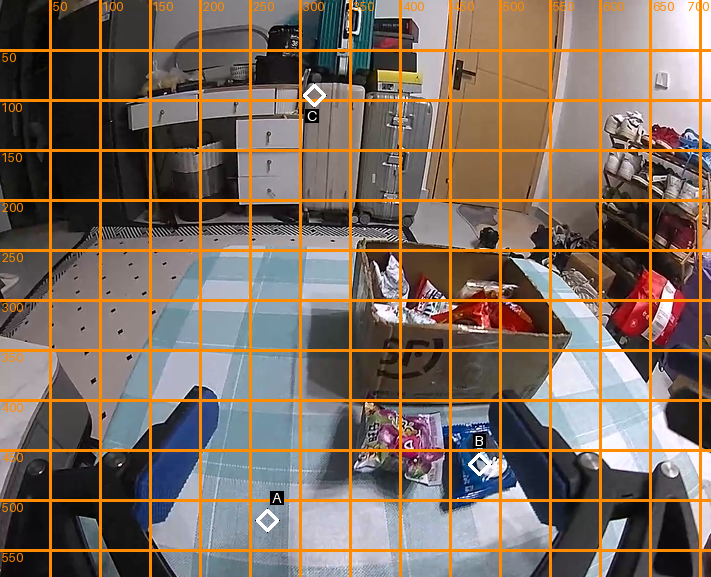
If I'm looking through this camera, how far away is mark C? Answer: 1634mm.
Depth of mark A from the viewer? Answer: 243mm.
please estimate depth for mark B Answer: 281mm.
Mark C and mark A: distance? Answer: 1931mm.
